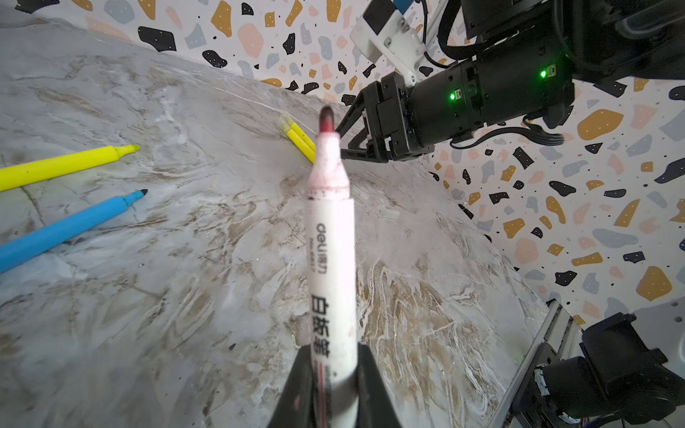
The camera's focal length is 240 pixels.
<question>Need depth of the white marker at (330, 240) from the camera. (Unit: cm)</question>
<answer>The depth is 6.1 cm.</answer>
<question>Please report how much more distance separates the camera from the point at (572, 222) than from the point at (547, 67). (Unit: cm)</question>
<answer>My estimate is 38.6 cm.</answer>
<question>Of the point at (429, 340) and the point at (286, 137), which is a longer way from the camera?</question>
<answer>Probably the point at (286, 137).</answer>
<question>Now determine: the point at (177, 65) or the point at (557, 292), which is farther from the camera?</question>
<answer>The point at (557, 292) is farther.</answer>
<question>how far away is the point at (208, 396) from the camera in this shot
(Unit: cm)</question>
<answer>Estimated at 18.3 cm.</answer>
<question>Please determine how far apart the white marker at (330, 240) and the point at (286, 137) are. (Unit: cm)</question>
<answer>Around 44.6 cm, point to point.</answer>
